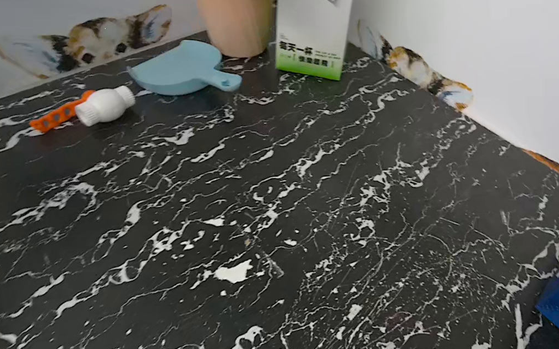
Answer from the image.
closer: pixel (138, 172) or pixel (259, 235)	pixel (259, 235)
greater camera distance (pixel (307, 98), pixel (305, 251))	pixel (307, 98)
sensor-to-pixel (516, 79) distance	55.0 cm
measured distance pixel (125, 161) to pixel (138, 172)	2.8 cm
